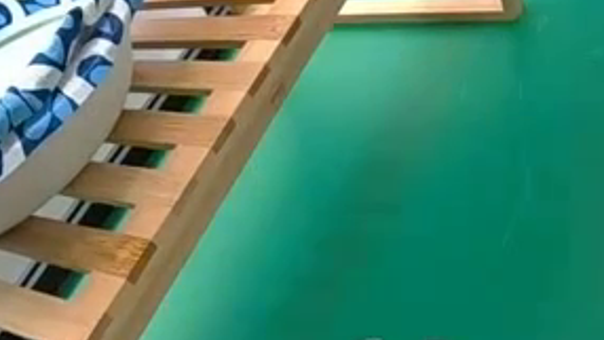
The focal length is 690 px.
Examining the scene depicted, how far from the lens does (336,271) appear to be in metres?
0.406

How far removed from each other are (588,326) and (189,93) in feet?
0.716

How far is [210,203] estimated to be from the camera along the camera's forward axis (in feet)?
0.778

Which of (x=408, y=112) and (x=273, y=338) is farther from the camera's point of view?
(x=408, y=112)

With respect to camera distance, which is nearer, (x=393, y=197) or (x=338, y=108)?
(x=393, y=197)

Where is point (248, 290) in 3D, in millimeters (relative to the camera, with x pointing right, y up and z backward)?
(-33, -76, -424)

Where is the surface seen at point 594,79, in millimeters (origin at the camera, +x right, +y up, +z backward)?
(180, 55, -420)

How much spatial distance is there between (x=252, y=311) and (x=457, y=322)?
127mm

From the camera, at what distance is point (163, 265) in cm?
22.1

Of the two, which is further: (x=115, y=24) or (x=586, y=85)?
(x=586, y=85)

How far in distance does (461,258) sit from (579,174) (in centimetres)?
8.3

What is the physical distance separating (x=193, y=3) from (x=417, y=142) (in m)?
0.188

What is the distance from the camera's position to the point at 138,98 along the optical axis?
11.11 inches

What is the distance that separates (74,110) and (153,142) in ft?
0.150

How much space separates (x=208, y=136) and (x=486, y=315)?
18.9 cm

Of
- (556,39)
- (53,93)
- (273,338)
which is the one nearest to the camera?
(53,93)

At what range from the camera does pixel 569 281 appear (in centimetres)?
34.1

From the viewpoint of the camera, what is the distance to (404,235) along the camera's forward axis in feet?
1.319

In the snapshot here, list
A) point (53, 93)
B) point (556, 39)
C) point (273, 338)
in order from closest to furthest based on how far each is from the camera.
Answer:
point (53, 93)
point (273, 338)
point (556, 39)

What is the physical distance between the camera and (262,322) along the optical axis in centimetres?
40.4

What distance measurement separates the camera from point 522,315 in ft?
1.114

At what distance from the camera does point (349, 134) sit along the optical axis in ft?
1.563

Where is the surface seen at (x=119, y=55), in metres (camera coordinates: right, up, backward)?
(-0.061, 0.037, -0.239)
